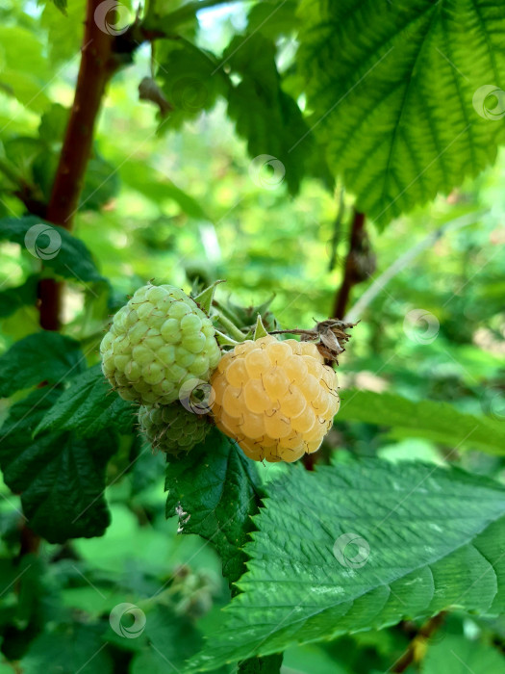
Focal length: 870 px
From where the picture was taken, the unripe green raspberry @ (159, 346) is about 13 centimeters away.
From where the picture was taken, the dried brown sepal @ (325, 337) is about 14 centimeters away.
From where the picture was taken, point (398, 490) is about 17 centimeters away.
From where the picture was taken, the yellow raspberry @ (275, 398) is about 13 centimeters away.
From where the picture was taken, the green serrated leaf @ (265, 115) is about 18 centimeters away.
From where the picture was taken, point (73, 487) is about 16 centimeters away.
